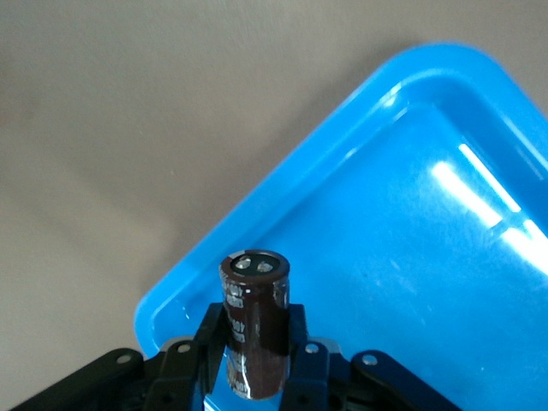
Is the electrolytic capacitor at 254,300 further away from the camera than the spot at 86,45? no
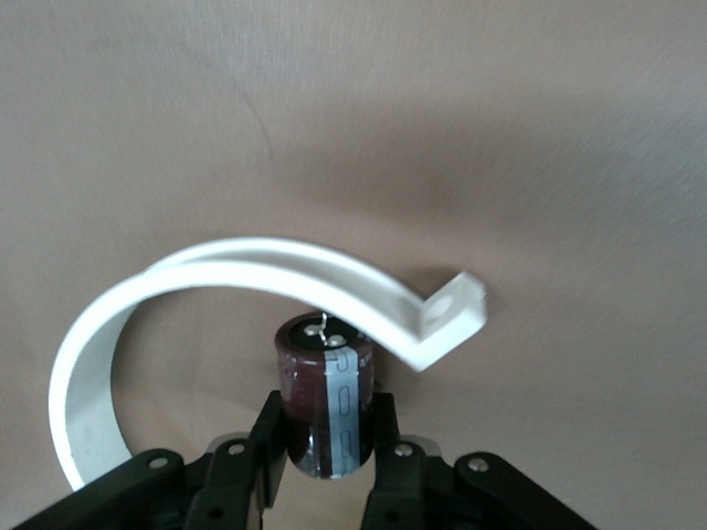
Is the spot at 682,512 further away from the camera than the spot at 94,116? yes
